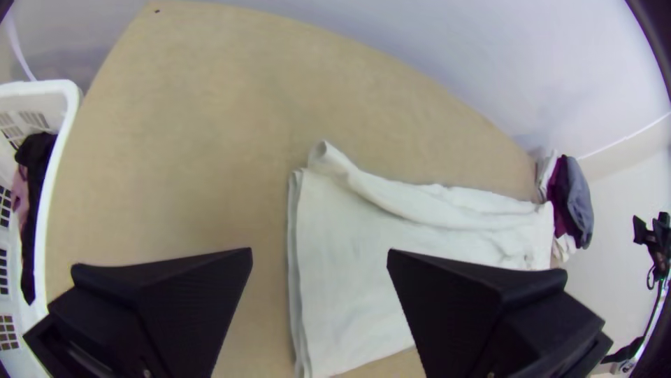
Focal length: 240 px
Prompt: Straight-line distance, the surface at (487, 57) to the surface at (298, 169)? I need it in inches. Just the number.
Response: 16.2

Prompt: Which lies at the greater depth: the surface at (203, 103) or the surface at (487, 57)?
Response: surface at (487, 57)

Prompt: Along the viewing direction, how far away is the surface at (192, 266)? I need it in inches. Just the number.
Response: 2.5

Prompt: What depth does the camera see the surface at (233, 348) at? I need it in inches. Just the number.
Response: 5.5

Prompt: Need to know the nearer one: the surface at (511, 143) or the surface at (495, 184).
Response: surface at (495, 184)

